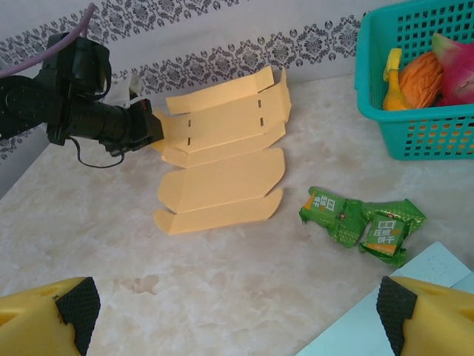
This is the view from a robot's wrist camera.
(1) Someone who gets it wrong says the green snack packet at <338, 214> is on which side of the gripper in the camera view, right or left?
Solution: left
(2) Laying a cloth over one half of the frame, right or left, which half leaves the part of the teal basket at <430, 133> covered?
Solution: right
